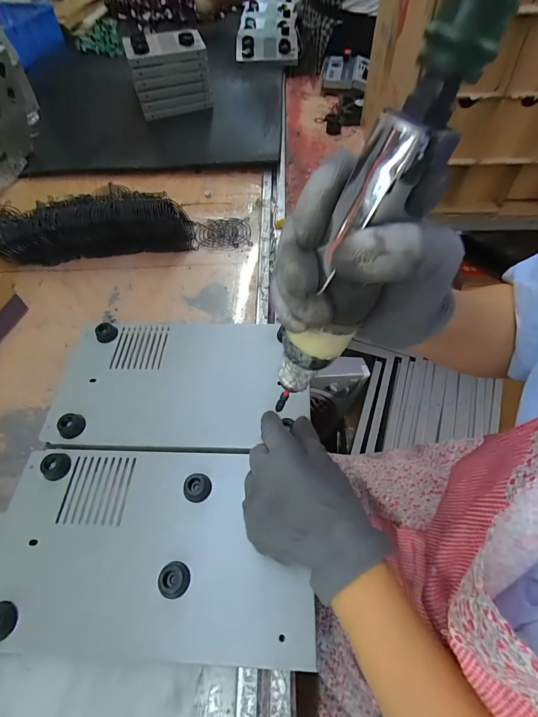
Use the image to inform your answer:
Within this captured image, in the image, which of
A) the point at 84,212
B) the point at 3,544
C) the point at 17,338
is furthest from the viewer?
the point at 84,212

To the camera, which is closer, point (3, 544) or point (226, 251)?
point (3, 544)

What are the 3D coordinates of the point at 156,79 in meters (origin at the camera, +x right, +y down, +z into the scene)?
(-0.214, -0.529, 0.668)

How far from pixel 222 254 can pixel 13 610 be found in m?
0.45

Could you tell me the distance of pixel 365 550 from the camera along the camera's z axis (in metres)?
0.23

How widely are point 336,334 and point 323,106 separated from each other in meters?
0.79

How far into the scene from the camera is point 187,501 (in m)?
0.31

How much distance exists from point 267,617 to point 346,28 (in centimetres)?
115.7

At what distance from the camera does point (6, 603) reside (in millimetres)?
275

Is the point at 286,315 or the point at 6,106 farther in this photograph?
the point at 6,106

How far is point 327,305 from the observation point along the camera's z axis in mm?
179

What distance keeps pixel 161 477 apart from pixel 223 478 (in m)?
0.06

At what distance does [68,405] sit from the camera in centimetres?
37.1

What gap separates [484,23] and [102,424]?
1.263 ft

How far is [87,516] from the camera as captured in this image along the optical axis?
0.31 meters

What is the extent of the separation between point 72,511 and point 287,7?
3.894ft

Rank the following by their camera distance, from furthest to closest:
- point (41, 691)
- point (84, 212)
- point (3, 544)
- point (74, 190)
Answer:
point (74, 190)
point (84, 212)
point (3, 544)
point (41, 691)

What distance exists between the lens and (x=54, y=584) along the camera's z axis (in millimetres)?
284

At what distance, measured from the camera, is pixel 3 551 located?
0.30 meters

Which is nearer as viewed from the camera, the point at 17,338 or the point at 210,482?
the point at 210,482

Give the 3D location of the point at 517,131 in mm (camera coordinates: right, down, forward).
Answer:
(318, -290, 450)

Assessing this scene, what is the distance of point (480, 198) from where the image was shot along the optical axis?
1.807ft

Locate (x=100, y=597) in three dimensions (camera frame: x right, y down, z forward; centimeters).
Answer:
(-13.4, 19.0, 28.0)
